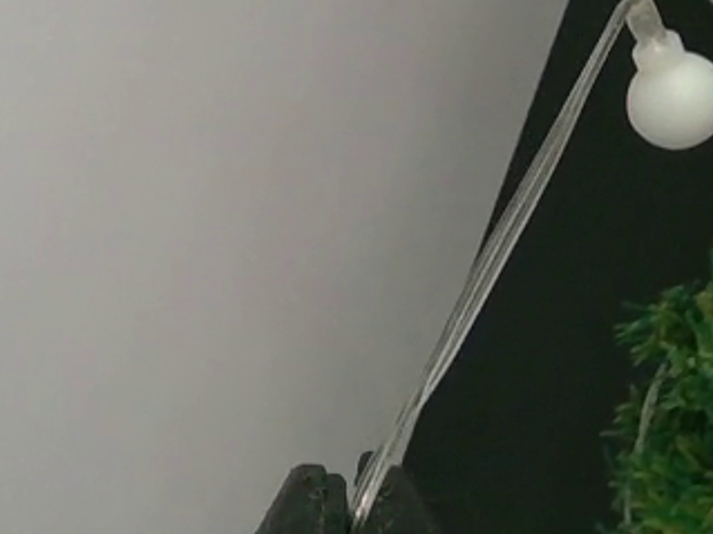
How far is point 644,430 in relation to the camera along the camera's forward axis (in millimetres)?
344

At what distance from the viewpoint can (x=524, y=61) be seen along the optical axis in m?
0.84

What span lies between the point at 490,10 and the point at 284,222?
29.5cm

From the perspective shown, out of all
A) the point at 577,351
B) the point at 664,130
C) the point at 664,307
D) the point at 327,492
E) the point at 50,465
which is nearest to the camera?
the point at 327,492

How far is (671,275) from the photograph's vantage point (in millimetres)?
643

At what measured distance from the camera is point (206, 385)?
682 mm

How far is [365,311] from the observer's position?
2.488 feet

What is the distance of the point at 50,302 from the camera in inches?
24.07

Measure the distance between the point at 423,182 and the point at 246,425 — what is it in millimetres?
261

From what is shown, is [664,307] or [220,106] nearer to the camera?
[664,307]

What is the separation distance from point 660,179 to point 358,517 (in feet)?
2.15

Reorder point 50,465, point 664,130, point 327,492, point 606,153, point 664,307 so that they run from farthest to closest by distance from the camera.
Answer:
point 606,153, point 50,465, point 664,307, point 664,130, point 327,492

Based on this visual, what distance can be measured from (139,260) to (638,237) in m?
0.38

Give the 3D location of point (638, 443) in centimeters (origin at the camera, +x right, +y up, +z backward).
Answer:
(10.8, -6.7, -34.1)

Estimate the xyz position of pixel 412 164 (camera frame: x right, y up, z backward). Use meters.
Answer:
(0.049, 0.092, -0.774)

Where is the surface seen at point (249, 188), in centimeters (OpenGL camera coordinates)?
(-8.4, 6.2, -68.9)

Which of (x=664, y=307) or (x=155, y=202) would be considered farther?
(x=155, y=202)

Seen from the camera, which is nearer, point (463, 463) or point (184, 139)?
point (184, 139)

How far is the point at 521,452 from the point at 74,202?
1.256 ft

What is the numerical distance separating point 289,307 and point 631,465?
16.56 inches

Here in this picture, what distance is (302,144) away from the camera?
2.335 feet

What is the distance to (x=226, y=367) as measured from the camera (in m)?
0.69

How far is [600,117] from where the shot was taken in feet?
2.51
